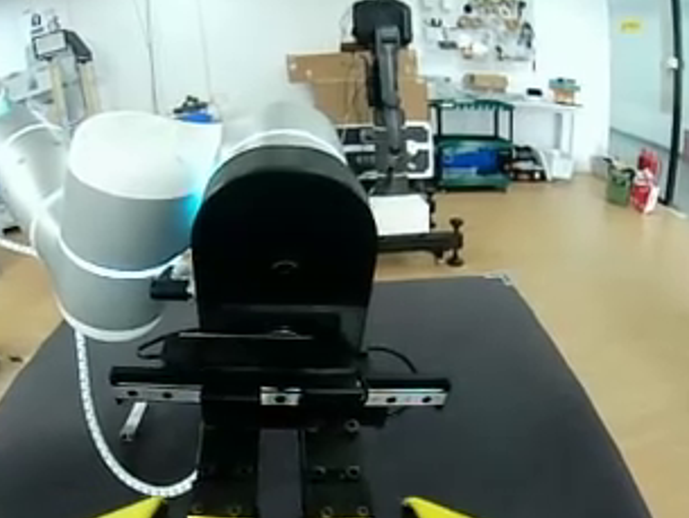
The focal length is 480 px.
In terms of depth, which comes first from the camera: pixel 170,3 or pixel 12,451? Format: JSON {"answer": "pixel 12,451"}
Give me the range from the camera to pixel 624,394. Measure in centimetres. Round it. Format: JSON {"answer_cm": 145}
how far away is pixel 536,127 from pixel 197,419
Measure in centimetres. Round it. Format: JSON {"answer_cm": 418}
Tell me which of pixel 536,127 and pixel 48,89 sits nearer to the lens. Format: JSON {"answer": "pixel 48,89"}
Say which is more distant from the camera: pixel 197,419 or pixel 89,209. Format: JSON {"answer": "pixel 197,419"}
